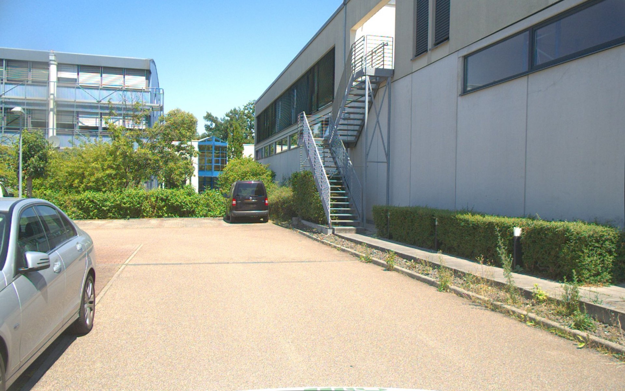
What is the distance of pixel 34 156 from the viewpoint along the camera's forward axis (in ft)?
74.5

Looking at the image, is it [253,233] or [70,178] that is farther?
[70,178]

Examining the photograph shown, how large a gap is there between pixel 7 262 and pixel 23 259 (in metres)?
0.24

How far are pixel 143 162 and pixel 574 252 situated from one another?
2290 centimetres

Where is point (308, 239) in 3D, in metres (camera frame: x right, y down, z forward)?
(-0.30, 1.46, 17.18)

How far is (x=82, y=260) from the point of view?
17.4ft

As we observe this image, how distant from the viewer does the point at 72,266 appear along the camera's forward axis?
4992 millimetres

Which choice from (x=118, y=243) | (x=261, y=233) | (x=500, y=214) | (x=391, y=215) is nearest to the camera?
(x=500, y=214)

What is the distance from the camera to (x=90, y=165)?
26.7 meters

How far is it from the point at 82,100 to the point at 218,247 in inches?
1051

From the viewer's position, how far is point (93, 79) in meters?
36.7

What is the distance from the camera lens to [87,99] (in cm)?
3651

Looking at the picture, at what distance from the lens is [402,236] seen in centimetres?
1423

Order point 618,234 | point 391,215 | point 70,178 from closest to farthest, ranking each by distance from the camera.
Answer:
point 618,234
point 391,215
point 70,178

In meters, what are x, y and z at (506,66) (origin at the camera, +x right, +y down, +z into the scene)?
(4.97, -3.16, 13.88)

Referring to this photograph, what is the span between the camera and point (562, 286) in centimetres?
662

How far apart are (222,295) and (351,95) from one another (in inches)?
617

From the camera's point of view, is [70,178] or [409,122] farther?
[70,178]

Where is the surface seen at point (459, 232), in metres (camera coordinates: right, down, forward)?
(3.02, 0.81, 11.24)

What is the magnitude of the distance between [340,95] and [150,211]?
1234cm

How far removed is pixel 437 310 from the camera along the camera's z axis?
7056 millimetres

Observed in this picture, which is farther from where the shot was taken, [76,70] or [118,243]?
[76,70]

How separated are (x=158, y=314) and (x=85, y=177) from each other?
22.5 meters
